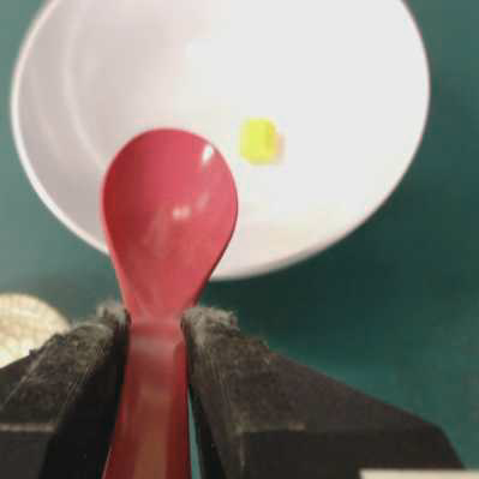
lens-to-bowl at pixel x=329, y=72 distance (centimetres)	33.7
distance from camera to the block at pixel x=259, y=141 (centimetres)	34.0
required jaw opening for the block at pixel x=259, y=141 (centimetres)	1.8
